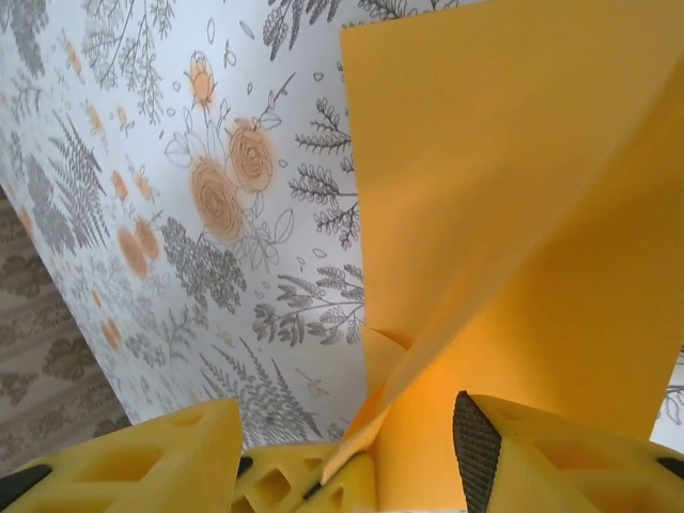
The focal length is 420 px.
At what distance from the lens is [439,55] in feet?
0.339

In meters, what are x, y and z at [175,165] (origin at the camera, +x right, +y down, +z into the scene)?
(-0.087, -0.047, 0.214)

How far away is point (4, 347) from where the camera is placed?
1.917 ft

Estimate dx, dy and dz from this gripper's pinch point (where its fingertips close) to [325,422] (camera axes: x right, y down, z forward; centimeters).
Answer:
(-1.1, 4.9, 11.9)

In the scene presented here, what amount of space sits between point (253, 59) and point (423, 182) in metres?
0.078

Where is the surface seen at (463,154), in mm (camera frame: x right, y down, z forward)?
(31, -27, 109)

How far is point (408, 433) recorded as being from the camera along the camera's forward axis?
0.491 feet

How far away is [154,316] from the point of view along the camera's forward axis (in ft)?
1.090

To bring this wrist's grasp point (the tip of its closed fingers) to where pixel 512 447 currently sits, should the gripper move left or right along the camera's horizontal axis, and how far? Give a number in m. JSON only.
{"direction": "right", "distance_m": 0.026}

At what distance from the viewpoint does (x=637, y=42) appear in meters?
0.078

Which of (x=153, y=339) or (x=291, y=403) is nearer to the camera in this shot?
(x=291, y=403)

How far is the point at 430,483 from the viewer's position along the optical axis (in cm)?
15.1

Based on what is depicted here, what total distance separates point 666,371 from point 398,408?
8.3 cm

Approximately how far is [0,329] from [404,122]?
705 mm

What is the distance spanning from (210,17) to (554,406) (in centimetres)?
17.4

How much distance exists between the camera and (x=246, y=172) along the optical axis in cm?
17.6

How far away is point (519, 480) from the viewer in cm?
6.2

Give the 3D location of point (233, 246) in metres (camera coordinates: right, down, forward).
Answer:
(-0.055, -0.005, 0.207)

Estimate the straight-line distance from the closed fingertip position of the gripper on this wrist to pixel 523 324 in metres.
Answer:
0.054

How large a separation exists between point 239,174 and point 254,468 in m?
0.115

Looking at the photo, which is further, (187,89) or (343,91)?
(187,89)

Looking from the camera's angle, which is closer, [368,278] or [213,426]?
[213,426]

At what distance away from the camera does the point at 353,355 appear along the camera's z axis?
0.175 metres

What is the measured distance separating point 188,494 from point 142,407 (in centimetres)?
50.8

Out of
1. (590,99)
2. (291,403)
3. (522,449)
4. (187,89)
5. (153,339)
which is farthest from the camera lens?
(153,339)

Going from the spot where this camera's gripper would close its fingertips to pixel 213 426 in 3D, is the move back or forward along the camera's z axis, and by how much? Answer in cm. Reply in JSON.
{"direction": "back", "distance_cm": 1.8}

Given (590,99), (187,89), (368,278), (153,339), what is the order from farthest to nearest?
(153,339) > (187,89) > (368,278) > (590,99)
